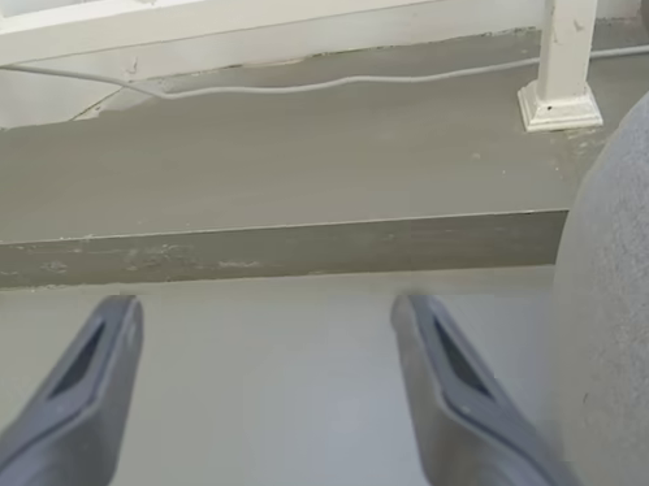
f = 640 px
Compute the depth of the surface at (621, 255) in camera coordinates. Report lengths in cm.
31.3
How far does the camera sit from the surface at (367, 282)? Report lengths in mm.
677
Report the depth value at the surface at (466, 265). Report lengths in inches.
26.4
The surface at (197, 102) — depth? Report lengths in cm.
86.6
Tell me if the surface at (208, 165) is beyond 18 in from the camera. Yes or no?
yes
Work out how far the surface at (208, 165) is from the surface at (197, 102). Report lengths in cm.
15.4
